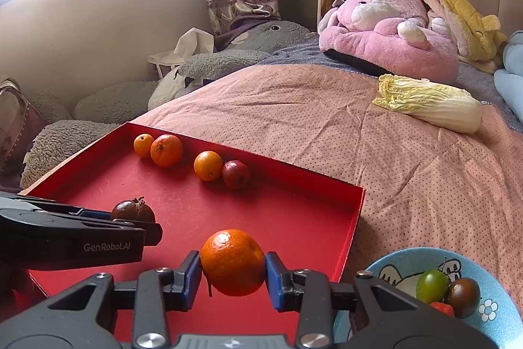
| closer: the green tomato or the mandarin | The mandarin |
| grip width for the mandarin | 3.0cm |
